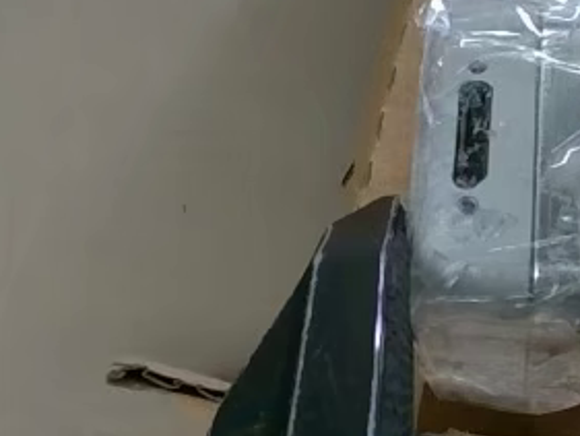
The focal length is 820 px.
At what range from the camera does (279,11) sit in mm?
193

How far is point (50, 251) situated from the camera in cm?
16.8

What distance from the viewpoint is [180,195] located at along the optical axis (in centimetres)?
17.3

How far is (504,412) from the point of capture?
0.112 m

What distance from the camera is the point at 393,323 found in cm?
7.4

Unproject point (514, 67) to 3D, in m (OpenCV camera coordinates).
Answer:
(0.026, -0.018, 0.092)

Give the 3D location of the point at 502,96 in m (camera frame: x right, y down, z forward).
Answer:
(0.024, -0.014, 0.091)

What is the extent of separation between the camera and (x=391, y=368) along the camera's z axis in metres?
0.068

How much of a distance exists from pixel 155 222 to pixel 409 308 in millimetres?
97

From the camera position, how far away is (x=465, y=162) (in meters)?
0.089

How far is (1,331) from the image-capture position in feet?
0.529

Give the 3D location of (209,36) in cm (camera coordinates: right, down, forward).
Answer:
(-1.8, -4.2, 19.0)

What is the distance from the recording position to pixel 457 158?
0.294 feet
